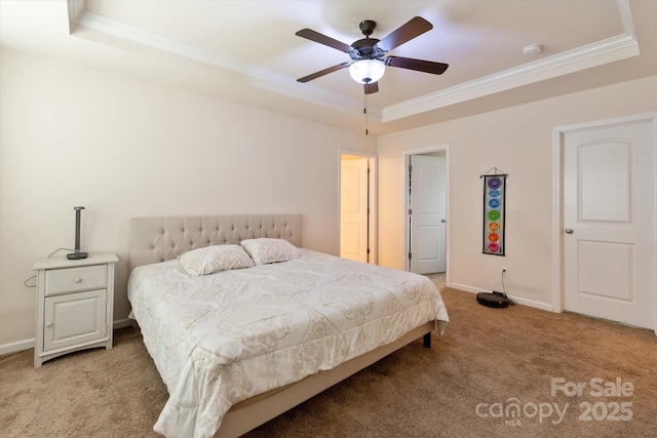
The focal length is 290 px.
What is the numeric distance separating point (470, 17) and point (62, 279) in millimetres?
3683

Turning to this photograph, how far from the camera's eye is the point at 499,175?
380 centimetres

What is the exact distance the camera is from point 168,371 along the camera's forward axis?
1.54m

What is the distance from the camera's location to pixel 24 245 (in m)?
2.44

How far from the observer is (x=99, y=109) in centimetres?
273

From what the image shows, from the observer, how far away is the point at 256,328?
1.45m

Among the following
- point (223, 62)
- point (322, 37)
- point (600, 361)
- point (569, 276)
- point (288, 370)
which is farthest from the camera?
point (569, 276)

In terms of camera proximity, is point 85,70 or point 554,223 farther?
point 554,223

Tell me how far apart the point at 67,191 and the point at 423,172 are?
472 cm

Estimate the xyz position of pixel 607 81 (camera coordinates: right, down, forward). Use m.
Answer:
(2.77, -1.37, 2.91)

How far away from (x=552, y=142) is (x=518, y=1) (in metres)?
1.94

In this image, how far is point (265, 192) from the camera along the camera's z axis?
3.84 meters

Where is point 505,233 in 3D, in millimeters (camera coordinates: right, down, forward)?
(2291, 186, 3789)

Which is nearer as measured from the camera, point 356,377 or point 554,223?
point 356,377

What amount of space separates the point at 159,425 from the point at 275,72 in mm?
3081

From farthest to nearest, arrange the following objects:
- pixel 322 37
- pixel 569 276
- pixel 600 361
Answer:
pixel 569 276 > pixel 600 361 > pixel 322 37

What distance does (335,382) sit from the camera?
178cm

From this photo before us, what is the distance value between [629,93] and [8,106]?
18.4ft

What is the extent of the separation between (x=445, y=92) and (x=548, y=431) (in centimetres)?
339

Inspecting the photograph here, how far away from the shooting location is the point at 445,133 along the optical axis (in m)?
4.34

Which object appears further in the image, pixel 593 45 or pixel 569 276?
pixel 569 276

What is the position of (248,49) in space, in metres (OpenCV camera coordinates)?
(-0.72, -1.54, 2.66)

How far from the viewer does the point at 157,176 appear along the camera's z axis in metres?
3.04
